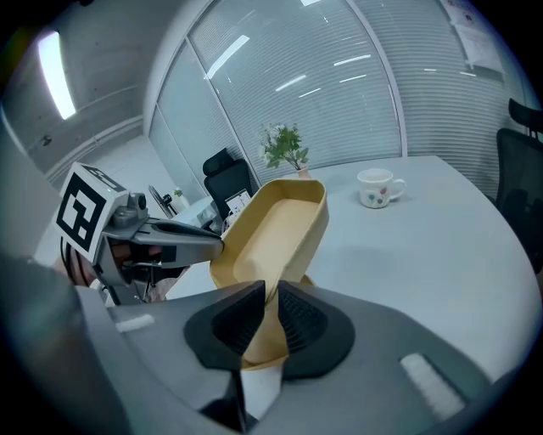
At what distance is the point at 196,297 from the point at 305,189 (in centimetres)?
16.7

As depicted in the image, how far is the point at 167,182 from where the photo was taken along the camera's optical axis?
220.3 cm

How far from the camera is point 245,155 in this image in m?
1.023

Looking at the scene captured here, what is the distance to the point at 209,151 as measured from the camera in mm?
1208

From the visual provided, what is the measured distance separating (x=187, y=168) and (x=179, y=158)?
0.742 ft

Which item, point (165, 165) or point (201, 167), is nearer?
point (201, 167)

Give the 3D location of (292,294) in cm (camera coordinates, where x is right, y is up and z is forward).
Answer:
(1.5, -5.6, 8.5)

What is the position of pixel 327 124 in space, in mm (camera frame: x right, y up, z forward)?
(319, 534, 607)

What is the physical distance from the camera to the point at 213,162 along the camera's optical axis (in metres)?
1.090

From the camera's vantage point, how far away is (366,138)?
54.4cm

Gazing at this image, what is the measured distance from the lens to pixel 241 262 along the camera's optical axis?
0.172 meters

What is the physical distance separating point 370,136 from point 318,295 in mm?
837

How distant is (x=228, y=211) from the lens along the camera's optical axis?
125.1cm

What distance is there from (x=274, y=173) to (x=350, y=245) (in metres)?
0.881

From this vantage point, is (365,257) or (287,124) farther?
(287,124)

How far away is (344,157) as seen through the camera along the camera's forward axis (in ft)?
2.221

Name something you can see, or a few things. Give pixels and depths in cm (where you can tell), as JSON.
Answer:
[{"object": "tan wall", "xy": [259, 341]}, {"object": "container", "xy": [277, 224], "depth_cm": 18.5}]

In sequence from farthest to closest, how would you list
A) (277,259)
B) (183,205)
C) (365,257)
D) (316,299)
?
(183,205) > (365,257) > (277,259) > (316,299)
